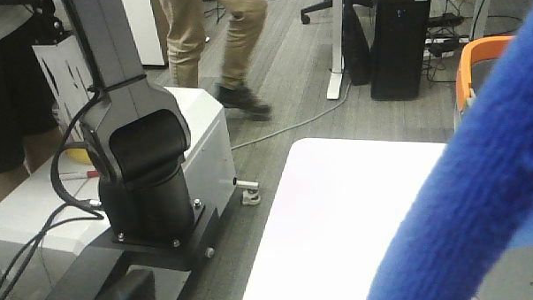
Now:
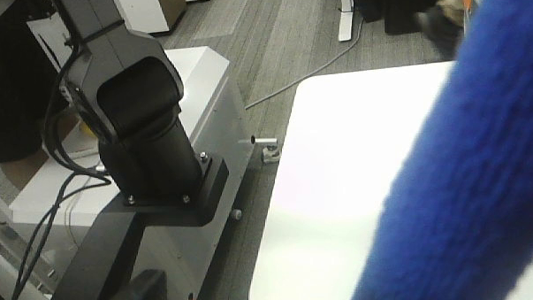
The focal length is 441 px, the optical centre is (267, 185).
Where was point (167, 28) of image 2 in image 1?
[163, 62]
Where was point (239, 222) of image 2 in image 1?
[210, 260]
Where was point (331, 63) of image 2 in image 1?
[317, 118]
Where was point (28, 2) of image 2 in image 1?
[37, 27]
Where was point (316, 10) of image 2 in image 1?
[308, 66]
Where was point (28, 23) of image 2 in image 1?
[33, 46]
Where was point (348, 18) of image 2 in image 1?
[338, 78]
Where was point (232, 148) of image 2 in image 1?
[214, 187]
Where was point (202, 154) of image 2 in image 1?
[197, 200]
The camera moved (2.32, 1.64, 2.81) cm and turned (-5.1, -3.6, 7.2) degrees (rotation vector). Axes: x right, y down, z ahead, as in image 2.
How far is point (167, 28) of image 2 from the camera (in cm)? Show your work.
Same point in image 1: (163, 62)
Lens distortion: small
With the camera's turn undone = (163, 62) rotated by (5.1, 3.6, -7.2) degrees = (172, 33)
Parallax in x = 172 - 167 = 5 px, too small to triangulate
Depth ~ 264.5 cm
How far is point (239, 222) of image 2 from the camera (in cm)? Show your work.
Same point in image 1: (210, 260)
Lens distortion: small
With the camera's turn undone = (210, 260) rotated by (5.1, 3.6, -7.2) degrees = (246, 225)
Parallax in x = 246 - 239 = 7 px, too small to triangulate
Depth ~ 148.5 cm
